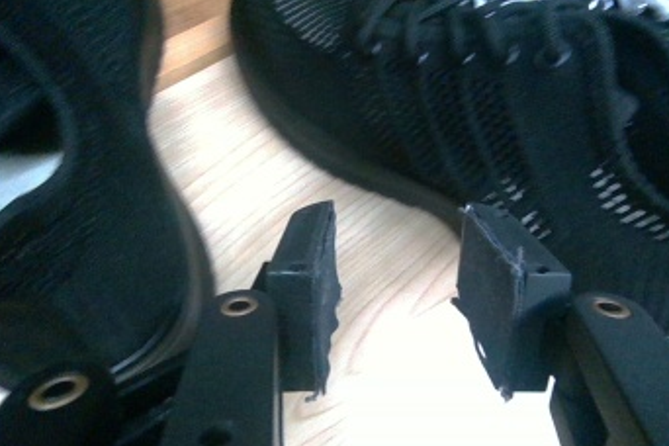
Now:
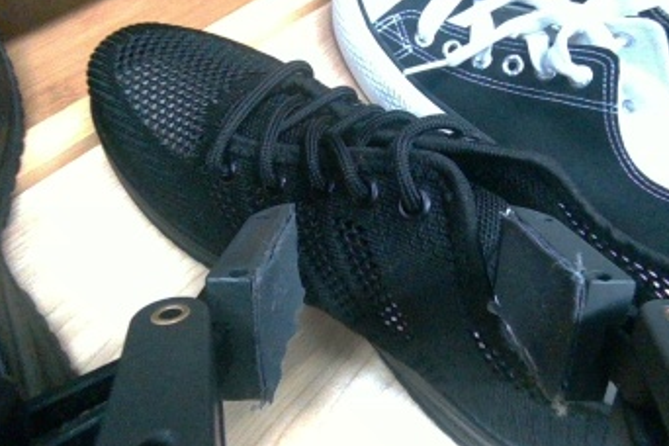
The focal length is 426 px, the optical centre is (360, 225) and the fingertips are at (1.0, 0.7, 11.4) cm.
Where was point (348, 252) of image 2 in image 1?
[479, 111]
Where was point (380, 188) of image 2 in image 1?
[520, 50]
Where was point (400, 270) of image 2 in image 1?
[530, 122]
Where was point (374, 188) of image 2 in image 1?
[513, 53]
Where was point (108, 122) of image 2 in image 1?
[252, 22]
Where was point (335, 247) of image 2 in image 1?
[467, 108]
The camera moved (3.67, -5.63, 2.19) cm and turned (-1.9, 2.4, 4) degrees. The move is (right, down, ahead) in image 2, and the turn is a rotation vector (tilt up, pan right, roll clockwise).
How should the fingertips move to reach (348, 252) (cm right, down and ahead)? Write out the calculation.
In image 1: (479, 111)
Lens distortion: small
Corrected for the turn = (479, 111) rotated by (1.9, -2.4, -4) degrees = (452, 90)
Shift in y = 90 - 252 = -162 px
Pixels from centre = 90 - 225 = -135 px
Depth = (focal length * move down - pixels from centre * move ahead) / shift = (426 * (-5.63) - (-135) * 2.19) / (-162) = (-2398.38 - (-295.65)) / (-162) = -2102.73 / (-162) = 13.0 cm
Right of the camera = (x - centre x) * depth / focal length = (348 - 360) * 13.0 / 426 = -0.4 cm
Down from the camera = (y - centre y) * depth / focal length = (252 - 225) * 13.0 / 426 = 0.8 cm
Offset = (right, down, depth) - fingertips = (-0.4, 0.8, 13.0) - (1.0, 0.7, 11.4) = (-1.4, 0.1, 1.6) cm
Is that point where the fingertips would close? no
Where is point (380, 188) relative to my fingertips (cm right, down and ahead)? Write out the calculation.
In image 1: (520, 50)
Lens distortion: small
Corrected for the turn = (520, 50) rotated by (1.9, -2.4, -4) degrees = (489, 26)
Shift in y = 26 - 188 = -162 px
Pixels from centre = 26 - 225 = -199 px
Depth = (focal length * move down - pixels from centre * move ahead) / shift = (426 * (-5.63) - (-199) * 2.19) / (-162) = (-2398.38 - (-435.81)) / (-162) = -1962.57 / (-162) = 12.1 cm
Right of the camera = (x - centre x) * depth / focal length = (380 - 360) * 12.1 / 426 = 0.6 cm
Down from the camera = (y - centre y) * depth / focal length = (188 - 225) * 12.1 / 426 = -1.1 cm
Offset = (right, down, depth) - fingertips = (0.6, -1.1, 12.1) - (1.0, 0.7, 11.4) = (-0.4, -1.8, 0.7) cm
Is that point where the fingertips would close? maybe
